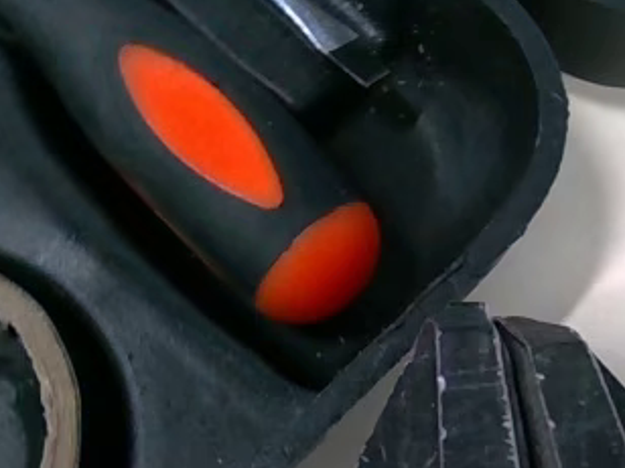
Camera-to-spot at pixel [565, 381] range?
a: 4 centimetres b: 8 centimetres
b
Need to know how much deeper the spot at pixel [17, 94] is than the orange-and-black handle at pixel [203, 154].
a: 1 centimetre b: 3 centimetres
b
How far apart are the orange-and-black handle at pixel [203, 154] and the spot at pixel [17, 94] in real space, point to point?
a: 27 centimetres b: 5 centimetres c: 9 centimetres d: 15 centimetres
b
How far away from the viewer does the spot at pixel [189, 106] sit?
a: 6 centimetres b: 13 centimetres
b
